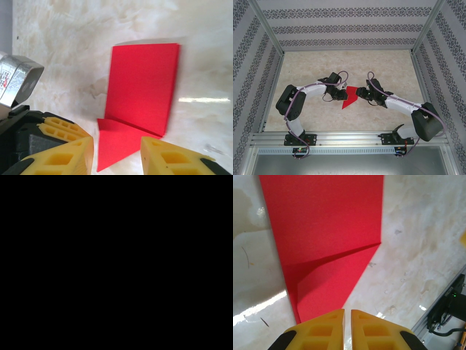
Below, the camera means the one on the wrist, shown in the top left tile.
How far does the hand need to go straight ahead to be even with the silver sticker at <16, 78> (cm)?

3.8

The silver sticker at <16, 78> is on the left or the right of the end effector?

left

